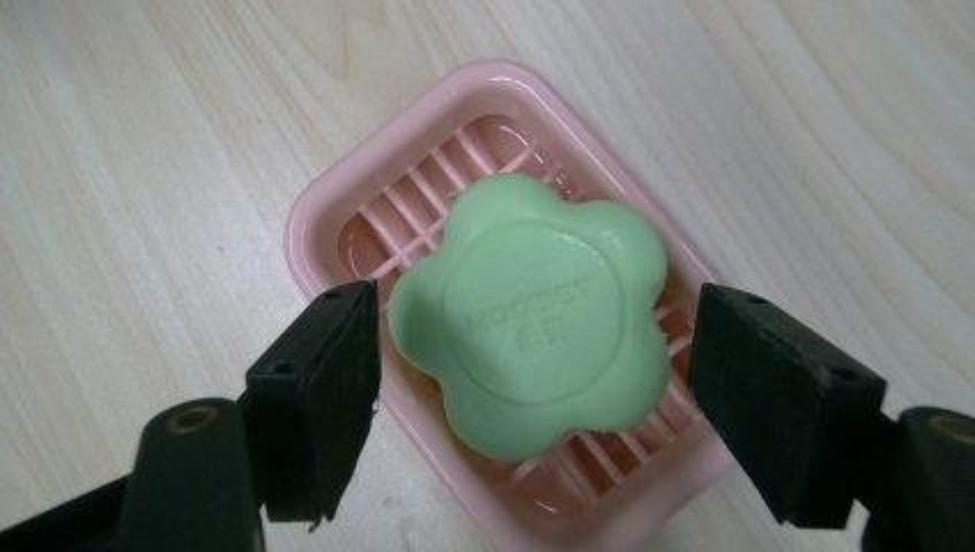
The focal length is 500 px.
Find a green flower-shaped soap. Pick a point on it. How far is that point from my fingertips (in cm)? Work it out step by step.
Where the fingertips would meet: pixel (526, 304), depth ≈ 11.2 cm
Green flower-shaped soap: pixel (530, 323), depth ≈ 10.5 cm
Ahead = object depth − fingertip depth = 10.5 − 11.2 = -0.7 cm
Right of the fingertips ≈ 0.0 cm
Down from the fingertips ≈ 0.3 cm
Total distance = √(ahead² + right² + down²) = √((-0.7)² + 0.0² + 0.3²) = 0.8 cm
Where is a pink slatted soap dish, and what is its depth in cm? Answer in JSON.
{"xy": [334, 219], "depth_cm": 13.4}
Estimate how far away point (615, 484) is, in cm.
13.2
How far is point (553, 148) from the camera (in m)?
0.134
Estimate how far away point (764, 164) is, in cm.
15.5
